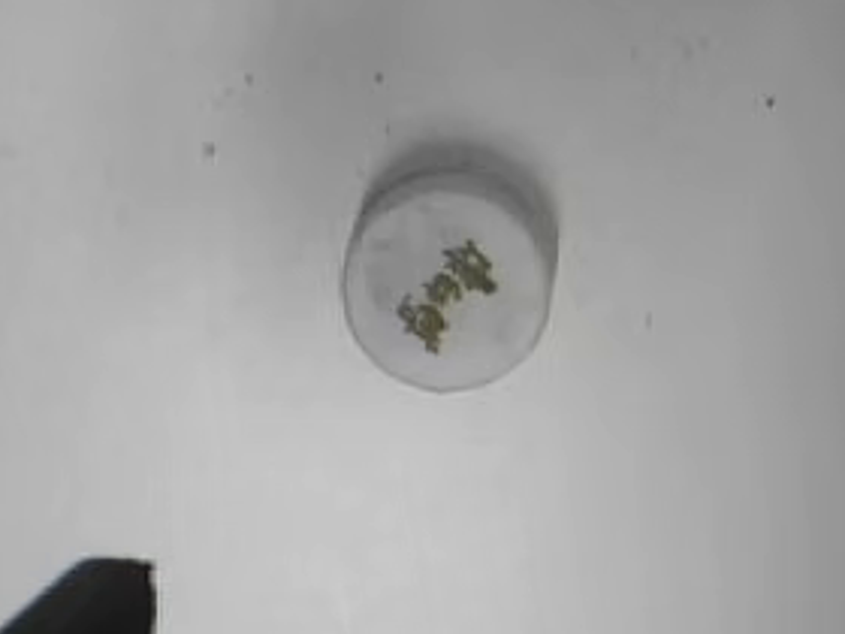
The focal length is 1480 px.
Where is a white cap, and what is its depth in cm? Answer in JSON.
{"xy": [451, 258], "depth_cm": 19.8}
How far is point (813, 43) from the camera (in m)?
0.203
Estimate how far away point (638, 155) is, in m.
0.208
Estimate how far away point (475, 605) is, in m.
0.227
